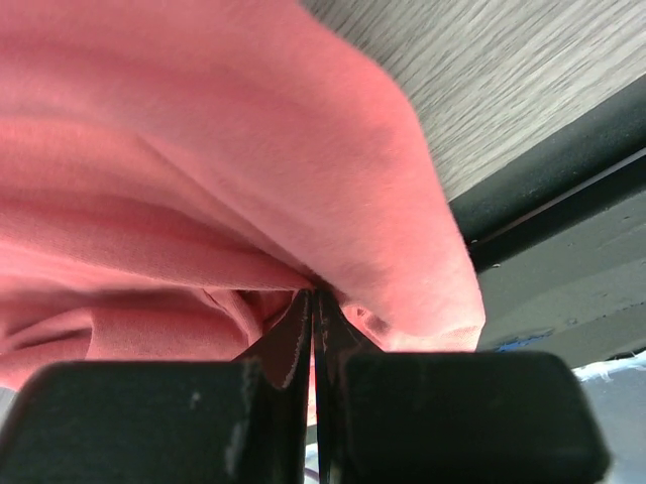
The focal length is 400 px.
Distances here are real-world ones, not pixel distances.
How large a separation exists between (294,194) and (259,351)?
0.043 meters

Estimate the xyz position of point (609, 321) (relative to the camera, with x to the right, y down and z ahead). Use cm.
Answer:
(12.8, 3.5, 17.6)

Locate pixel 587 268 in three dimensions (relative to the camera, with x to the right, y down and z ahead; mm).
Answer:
(102, 9, 151)

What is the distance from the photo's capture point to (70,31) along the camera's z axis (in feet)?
0.282

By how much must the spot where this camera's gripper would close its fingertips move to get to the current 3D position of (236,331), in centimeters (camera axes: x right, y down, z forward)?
(-3.3, 1.8, 1.4)

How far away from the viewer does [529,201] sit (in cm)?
14.8

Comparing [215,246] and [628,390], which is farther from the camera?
[628,390]

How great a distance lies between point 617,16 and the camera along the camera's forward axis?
0.284 feet

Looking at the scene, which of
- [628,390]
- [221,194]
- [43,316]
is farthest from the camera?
[628,390]

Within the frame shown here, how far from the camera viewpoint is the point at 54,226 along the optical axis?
0.127m

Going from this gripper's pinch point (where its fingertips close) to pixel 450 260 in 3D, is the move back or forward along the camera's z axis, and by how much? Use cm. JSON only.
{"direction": "back", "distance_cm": 2.1}

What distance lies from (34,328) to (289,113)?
15.3 cm

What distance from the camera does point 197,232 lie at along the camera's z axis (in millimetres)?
133

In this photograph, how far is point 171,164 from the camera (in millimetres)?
113

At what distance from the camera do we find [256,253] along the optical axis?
0.441ft

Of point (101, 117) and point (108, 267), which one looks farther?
point (108, 267)

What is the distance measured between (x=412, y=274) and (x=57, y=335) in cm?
15.5

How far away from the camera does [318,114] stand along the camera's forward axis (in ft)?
0.308

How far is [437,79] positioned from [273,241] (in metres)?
0.067

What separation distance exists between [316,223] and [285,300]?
0.161 ft

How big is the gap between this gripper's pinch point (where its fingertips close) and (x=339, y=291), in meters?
0.019

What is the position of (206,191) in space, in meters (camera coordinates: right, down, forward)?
(-0.035, -0.016, 0.118)

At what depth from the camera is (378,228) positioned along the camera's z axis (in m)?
0.113

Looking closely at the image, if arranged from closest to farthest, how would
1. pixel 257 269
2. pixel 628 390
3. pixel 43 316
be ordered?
pixel 257 269 → pixel 43 316 → pixel 628 390

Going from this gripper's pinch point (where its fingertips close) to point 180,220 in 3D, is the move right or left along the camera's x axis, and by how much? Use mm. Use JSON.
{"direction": "left", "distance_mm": 44}

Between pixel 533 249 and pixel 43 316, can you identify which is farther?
pixel 43 316

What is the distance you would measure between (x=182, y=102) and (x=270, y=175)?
2.7 cm
